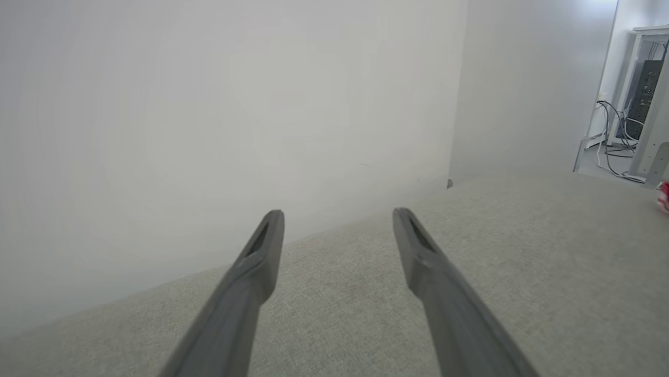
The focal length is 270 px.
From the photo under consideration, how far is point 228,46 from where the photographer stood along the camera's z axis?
0.36 meters

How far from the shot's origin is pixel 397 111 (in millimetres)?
549

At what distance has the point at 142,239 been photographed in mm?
385

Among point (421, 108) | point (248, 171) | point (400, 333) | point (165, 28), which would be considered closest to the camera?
point (400, 333)

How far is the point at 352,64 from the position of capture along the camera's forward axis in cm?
46.4

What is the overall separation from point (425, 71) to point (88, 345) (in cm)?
63.3

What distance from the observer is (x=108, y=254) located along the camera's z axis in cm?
36.9

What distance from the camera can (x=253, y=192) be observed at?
0.45 m

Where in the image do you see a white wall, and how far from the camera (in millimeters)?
(208, 122), 378 millimeters

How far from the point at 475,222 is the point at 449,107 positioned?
39.3 cm

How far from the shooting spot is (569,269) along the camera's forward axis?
234 millimetres

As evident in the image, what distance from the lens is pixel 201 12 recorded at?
328mm

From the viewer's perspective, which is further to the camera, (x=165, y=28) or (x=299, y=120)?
(x=299, y=120)

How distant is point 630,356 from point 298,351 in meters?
0.21

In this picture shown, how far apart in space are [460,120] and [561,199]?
0.33m

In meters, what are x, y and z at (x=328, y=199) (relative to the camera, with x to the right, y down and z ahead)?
(-0.012, 0.021, 0.526)

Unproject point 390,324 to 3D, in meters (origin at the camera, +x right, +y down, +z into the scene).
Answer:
(0.041, 0.099, 0.204)

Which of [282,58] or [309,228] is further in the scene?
[309,228]
